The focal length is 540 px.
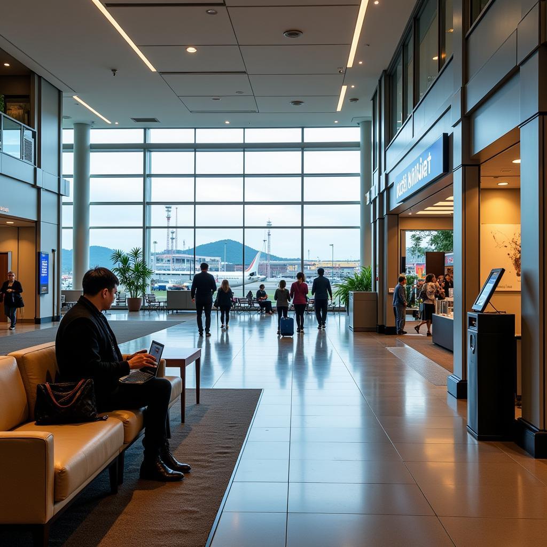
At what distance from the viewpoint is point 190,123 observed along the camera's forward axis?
19.9 meters

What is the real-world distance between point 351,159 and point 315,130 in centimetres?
181

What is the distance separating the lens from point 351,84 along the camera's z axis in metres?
14.9

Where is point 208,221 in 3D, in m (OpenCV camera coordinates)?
(-2.56, -2.03, 21.30)

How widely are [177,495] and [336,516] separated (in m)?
0.98

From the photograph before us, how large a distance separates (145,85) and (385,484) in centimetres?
1415

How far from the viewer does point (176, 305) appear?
20.2m

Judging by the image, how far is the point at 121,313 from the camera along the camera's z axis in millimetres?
19406

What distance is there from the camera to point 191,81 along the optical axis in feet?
48.3

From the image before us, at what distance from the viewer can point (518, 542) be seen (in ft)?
9.07

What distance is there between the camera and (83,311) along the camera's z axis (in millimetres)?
3398

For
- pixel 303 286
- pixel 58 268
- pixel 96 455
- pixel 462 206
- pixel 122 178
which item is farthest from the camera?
pixel 122 178

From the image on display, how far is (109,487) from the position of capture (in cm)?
343

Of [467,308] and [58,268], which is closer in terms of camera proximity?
[467,308]

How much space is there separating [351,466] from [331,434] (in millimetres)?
787

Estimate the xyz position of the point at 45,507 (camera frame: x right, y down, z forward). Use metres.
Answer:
(-1.02, 1.04, 2.41)

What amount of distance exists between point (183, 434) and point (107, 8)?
28.9ft

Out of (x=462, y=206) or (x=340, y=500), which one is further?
(x=462, y=206)

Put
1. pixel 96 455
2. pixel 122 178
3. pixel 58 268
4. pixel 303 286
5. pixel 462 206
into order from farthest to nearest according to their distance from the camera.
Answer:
pixel 122 178 → pixel 58 268 → pixel 303 286 → pixel 462 206 → pixel 96 455

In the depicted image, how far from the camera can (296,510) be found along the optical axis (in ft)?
10.3

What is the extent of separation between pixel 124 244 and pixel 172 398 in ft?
57.9

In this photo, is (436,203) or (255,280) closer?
(436,203)

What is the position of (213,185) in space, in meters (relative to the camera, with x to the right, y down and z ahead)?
(-2.36, -3.46, 21.23)
